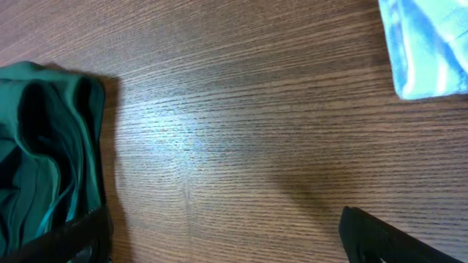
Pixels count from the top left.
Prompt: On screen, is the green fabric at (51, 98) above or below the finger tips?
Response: above

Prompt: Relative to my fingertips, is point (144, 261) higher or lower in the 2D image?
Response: lower

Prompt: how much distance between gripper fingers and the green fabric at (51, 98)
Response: about 181 mm

